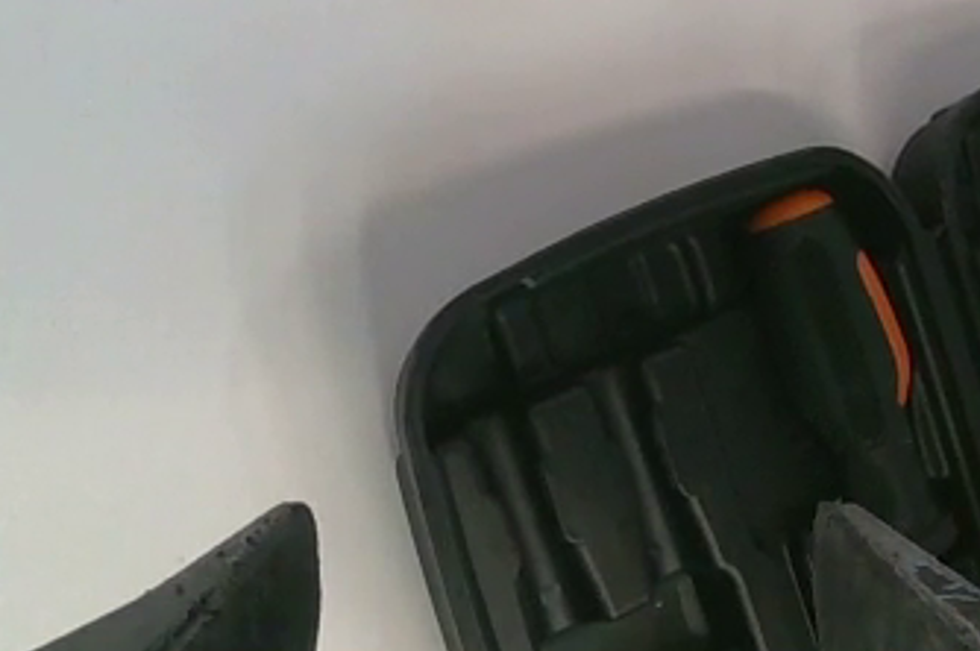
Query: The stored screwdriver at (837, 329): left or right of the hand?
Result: Hmm, right.
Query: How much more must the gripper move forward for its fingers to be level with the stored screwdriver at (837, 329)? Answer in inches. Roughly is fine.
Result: About 4 in.
